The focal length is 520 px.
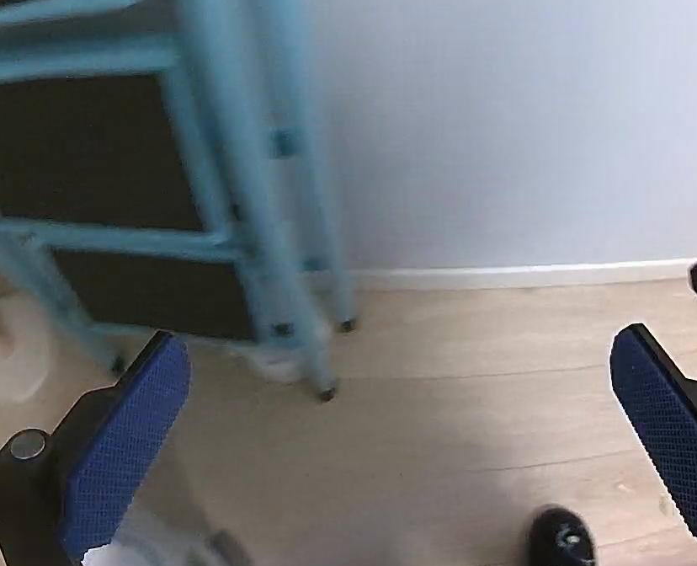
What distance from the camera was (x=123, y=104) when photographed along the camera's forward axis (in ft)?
1.152

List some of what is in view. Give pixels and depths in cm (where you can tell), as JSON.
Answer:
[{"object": "pale wood-plank floor", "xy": [471, 400], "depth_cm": 84.6}, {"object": "light-blue metal rack", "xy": [84, 21]}]

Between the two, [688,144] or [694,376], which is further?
[694,376]

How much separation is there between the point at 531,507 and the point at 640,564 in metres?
0.239

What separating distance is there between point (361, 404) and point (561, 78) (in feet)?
1.924

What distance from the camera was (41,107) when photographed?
351 millimetres

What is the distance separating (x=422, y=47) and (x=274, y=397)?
60.5cm

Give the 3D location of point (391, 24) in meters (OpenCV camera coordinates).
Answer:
(0.036, -0.233, 0.429)

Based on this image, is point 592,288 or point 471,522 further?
point 592,288

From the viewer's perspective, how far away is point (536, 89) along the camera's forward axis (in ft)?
1.617

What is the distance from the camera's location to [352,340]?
2.939 ft

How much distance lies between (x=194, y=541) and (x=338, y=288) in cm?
48.0

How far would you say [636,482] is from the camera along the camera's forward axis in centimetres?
76.8

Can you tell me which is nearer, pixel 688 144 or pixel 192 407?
pixel 688 144

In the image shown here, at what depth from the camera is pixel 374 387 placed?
85.8 centimetres

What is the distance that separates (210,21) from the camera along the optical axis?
0.282m

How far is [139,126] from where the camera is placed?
37.1 centimetres

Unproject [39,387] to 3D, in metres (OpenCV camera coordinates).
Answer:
(-0.566, 0.212, 0.825)
